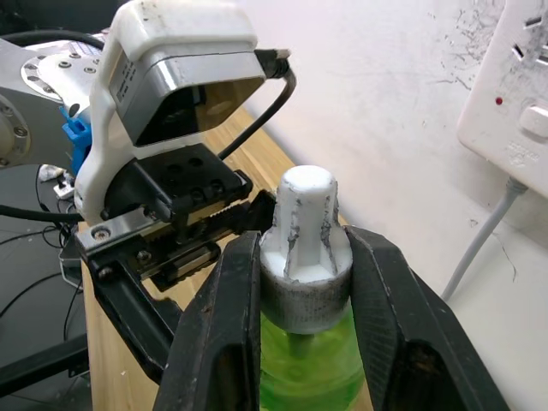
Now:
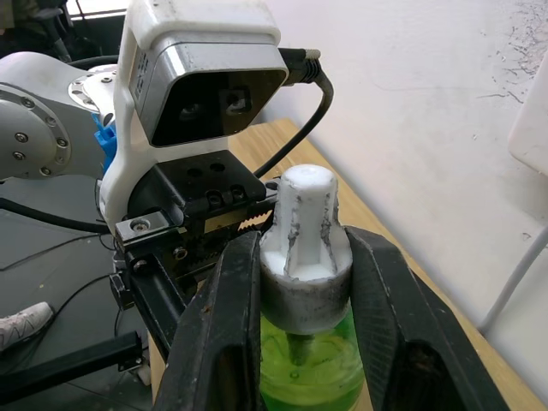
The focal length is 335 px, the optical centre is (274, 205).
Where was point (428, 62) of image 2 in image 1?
[378, 46]
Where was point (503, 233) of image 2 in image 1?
[452, 220]
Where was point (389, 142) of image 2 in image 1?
[341, 129]
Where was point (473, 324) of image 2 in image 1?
hidden
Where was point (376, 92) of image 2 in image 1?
[328, 78]
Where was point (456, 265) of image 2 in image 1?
[409, 252]
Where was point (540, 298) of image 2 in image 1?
[486, 282]
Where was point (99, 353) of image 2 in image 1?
[46, 360]
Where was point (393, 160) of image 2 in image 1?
[346, 148]
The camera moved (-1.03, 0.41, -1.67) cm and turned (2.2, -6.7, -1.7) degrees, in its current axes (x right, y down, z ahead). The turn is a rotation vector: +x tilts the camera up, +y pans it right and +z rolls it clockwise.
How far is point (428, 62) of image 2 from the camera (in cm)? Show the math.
Same point in image 1: (378, 46)
Lens distortion: small
Corrected for the turn = (378, 46) rotated by (-2.2, 6.7, 1.7) degrees = (425, 59)
Disparity in x = 425 − 428 = -3 px, too small to triangulate
Depth ≈ 29.8 cm
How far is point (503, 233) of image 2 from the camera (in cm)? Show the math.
Same point in image 1: (452, 220)
Lens distortion: small
Corrected for the turn = (452, 220) rotated by (-2.2, 6.7, 1.7) degrees = (506, 241)
Disparity in y = 241 − 233 = 8 px, too small to triangulate
Depth ≈ 26.4 cm
